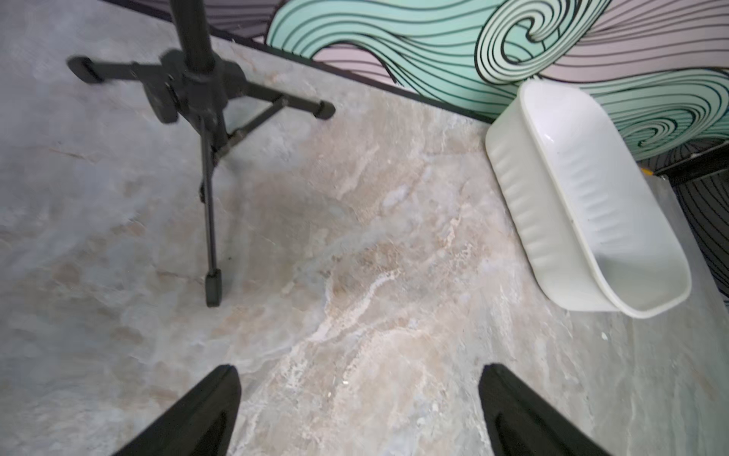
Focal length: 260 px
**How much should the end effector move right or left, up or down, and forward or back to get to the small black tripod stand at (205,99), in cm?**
left 8.8 / up 8.6 / forward 10.1

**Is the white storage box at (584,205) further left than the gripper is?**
nope

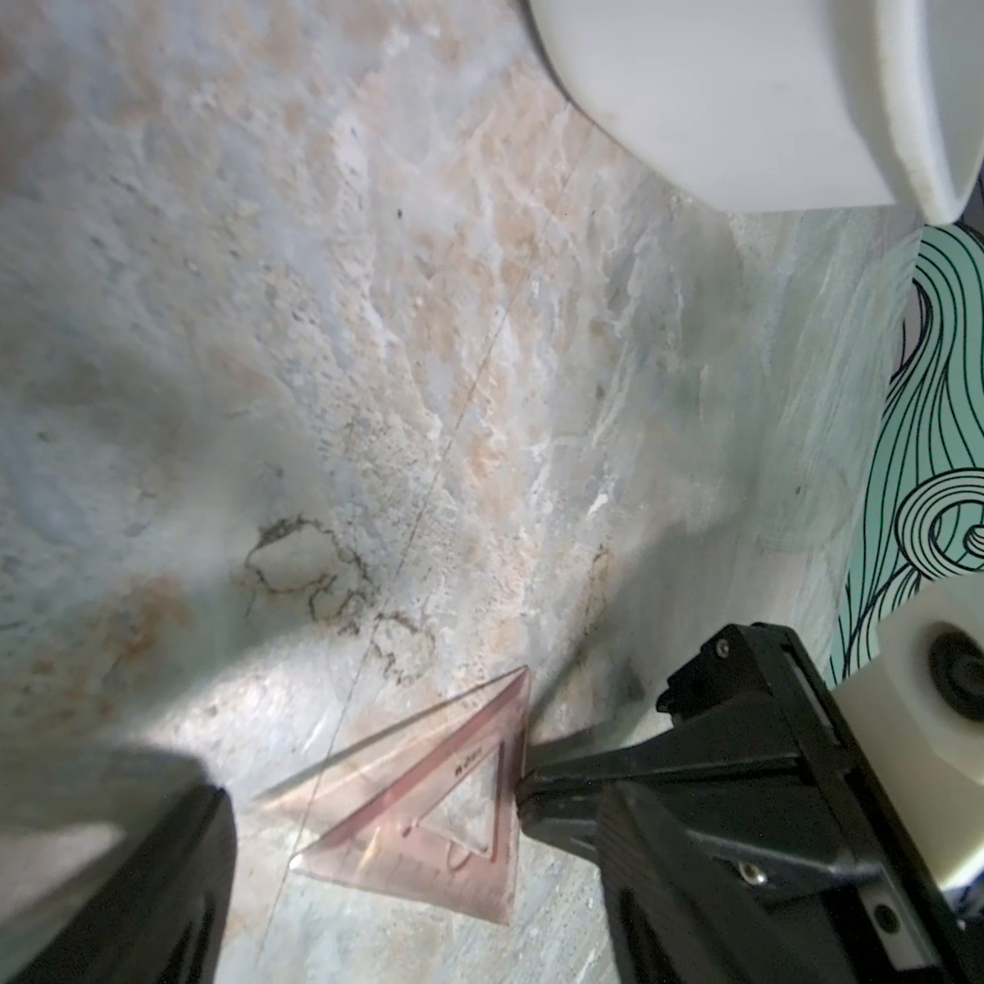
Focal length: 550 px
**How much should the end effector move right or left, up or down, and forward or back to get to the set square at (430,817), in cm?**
right 0.4 / down 4.6 / forward 3.1

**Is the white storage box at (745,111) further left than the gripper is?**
nope

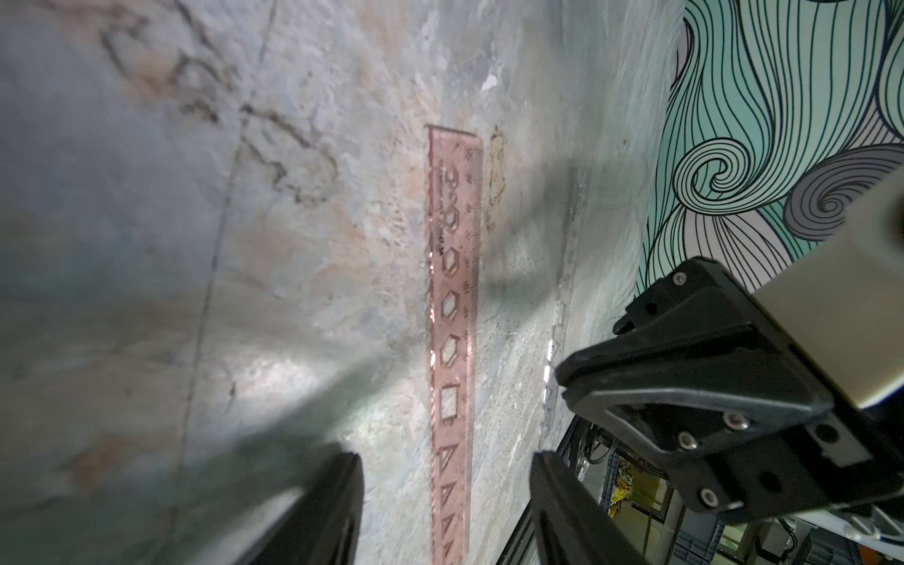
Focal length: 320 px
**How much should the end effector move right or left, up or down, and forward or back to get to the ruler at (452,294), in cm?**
right 0.3 / up 2.9 / forward 4.9

